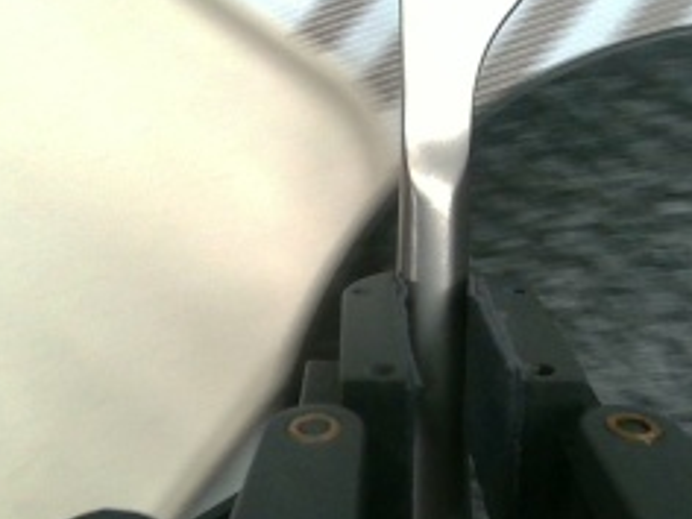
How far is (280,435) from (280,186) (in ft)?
0.339

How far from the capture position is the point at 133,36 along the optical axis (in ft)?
0.586

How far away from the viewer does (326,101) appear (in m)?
0.164

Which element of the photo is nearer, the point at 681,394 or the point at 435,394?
the point at 435,394

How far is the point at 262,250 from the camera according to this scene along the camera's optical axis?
163 mm

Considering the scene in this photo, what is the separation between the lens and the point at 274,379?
156 mm

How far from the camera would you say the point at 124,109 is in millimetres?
176

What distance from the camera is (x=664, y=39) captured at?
5.21 inches

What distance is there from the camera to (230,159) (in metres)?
0.168

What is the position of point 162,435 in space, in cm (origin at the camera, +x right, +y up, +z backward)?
(-4.6, -4.4, -16.1)

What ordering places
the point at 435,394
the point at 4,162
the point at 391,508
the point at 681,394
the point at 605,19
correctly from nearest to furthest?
the point at 391,508 < the point at 435,394 < the point at 681,394 < the point at 605,19 < the point at 4,162

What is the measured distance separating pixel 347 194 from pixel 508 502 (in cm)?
10.0

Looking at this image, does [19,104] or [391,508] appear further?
[19,104]

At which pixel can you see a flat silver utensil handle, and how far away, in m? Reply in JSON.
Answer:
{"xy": [444, 115], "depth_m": 0.101}

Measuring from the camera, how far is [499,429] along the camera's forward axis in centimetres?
7.7

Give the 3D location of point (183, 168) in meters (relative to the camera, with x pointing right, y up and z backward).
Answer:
(-0.042, 0.024, -0.170)

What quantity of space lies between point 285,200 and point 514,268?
0.200 ft

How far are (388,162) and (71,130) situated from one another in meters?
0.088
